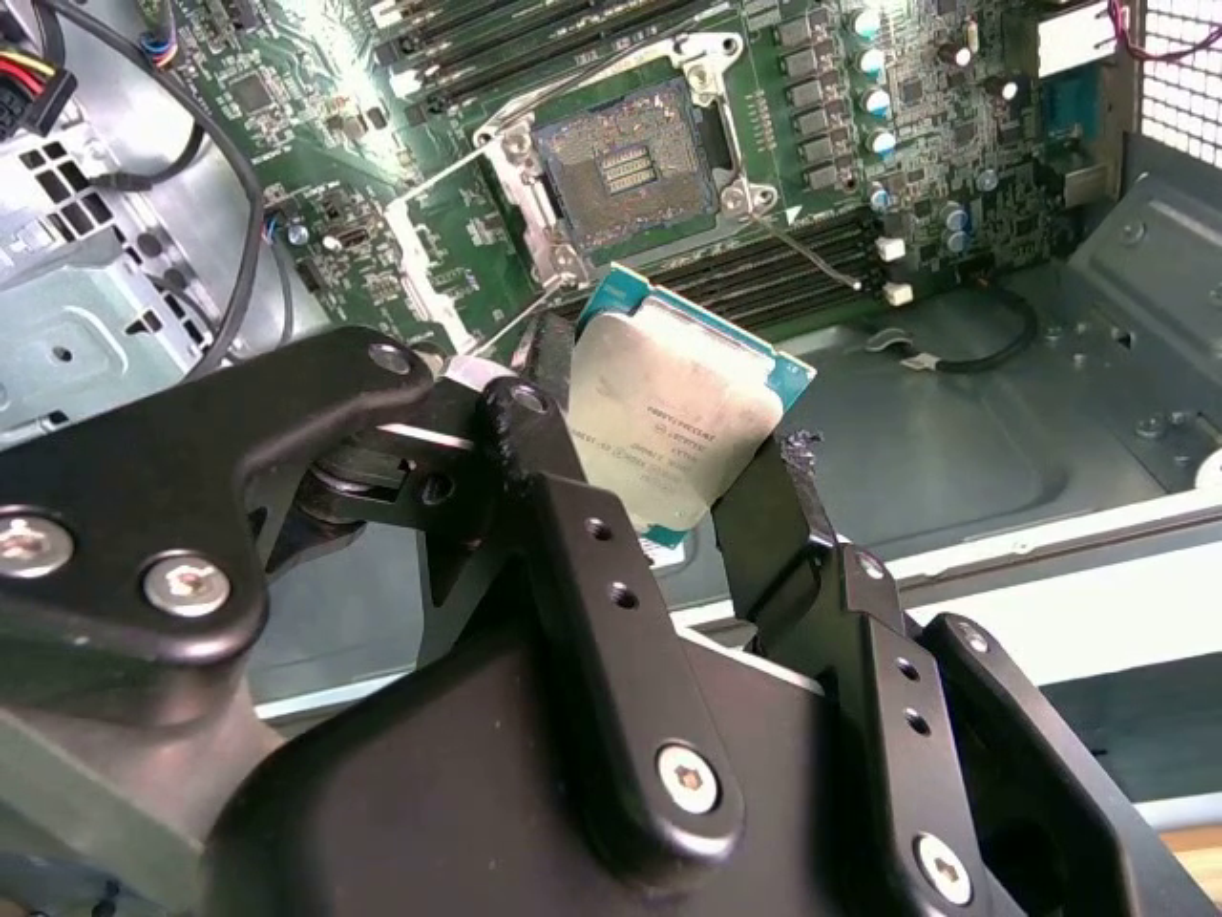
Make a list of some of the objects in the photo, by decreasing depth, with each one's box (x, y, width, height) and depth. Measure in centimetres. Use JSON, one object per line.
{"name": "black cable", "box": [92, 122, 114, 71], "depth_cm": 30.1}
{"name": "black cable", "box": [936, 281, 103, 93], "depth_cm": 29.6}
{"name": "green motherboard", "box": [176, 0, 880, 352], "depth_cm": 29.1}
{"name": "black cable", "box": [32, 2, 35, 67], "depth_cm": 24.8}

